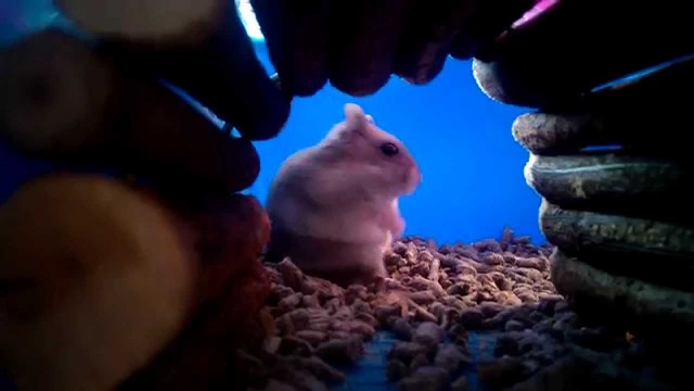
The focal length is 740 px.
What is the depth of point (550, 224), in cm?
24.9
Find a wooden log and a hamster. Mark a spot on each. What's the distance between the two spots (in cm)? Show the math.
Wooden log: at (615, 184), depth: about 21.4 cm
Hamster: at (342, 201), depth: about 28.9 cm
Difference in the image plane: about 8.0 cm
Depth difference = 28.9 - 21.4 = 7.5 cm
Distance = sqrt(difference in the image plane^2 + depth difference^2) = sqrt(8.0^2 + 7.5^2) = 11.0 cm
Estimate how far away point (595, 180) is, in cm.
22.2
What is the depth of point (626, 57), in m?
0.213
